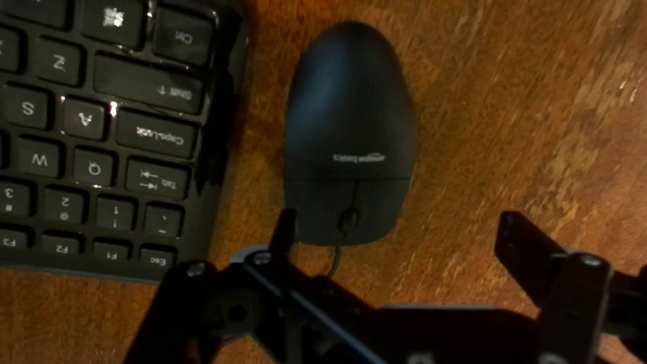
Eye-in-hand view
width of the black mouse located at (351, 116) in scene: 0.059 metres
closer to viewer the reddish-brown wooden table located at (506, 116) vs the black mouse located at (351, 116): the black mouse
the black mouse located at (351, 116) estimated length: 0.105 metres
